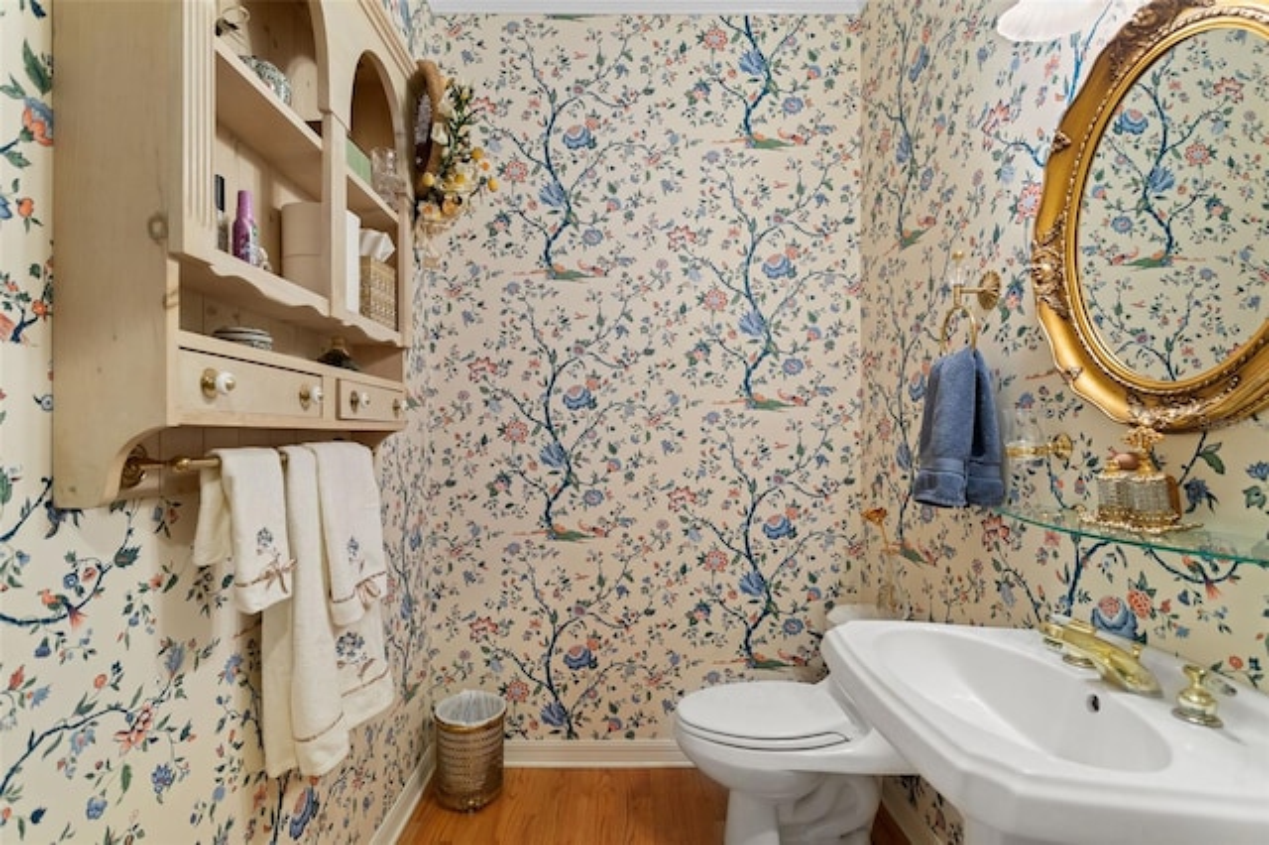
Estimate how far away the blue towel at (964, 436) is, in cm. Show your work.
Opposite edges: (964, 346), (964, 507)
Physical size ≈ 35.8 cm
Apparent size = 507 − 346 = 161 px
Focal length ≈ 560 px
Depth = focal length × physical size / apparent size = 560 × 35.8 / 161 = 124.5 cm
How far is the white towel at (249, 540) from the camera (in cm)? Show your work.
Opposite edges: (235, 448), (248, 613)
Physical size ≈ 24.3 cm
Apparent size = √((248 − 235)² + (613 − 448)²) = 166 px
Depth = focal length × physical size / apparent size = 560 × 24.3 / 166 = 82.0 cm
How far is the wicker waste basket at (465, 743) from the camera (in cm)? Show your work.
Opposite edges: (468, 690), (468, 811)
Physical size ≈ 38.1 cm
Apparent size = 811 − 690 = 121 px
Depth = focal length × physical size / apparent size = 560 × 38.1 / 121 = 176.3 cm
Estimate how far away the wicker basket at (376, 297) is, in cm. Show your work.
Opposite edges: (379, 260), (379, 323)
Physical size ≈ 14.0 cm
Apparent size = 323 − 260 = 63 px
Depth = focal length × physical size / apparent size = 560 × 14.0 / 63 = 124.4 cm
